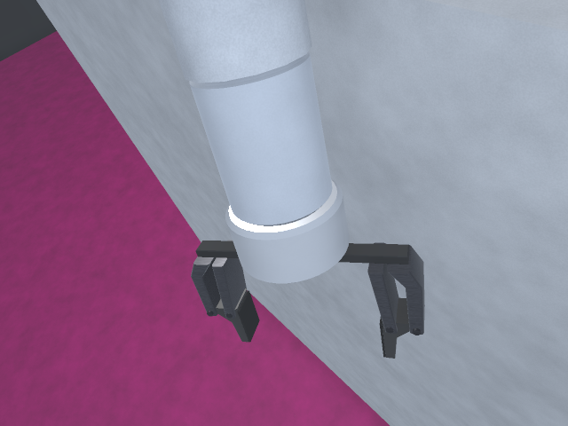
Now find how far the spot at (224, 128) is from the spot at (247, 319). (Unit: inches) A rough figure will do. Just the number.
6
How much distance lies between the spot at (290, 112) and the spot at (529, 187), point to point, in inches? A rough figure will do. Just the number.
5
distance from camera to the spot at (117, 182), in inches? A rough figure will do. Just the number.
69
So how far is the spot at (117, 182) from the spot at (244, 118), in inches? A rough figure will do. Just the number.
67
